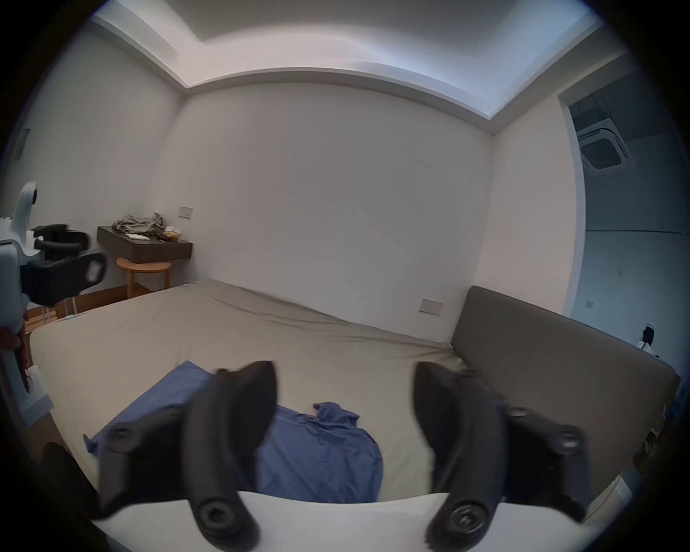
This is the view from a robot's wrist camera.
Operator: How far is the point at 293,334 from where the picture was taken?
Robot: 41.0 inches
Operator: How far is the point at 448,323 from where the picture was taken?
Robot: 56.2 inches
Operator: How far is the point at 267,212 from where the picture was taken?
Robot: 54.7 inches
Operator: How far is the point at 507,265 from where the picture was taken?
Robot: 40.3 inches
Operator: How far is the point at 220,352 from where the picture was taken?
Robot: 26.9 inches
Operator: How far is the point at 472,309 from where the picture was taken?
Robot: 48.5 inches
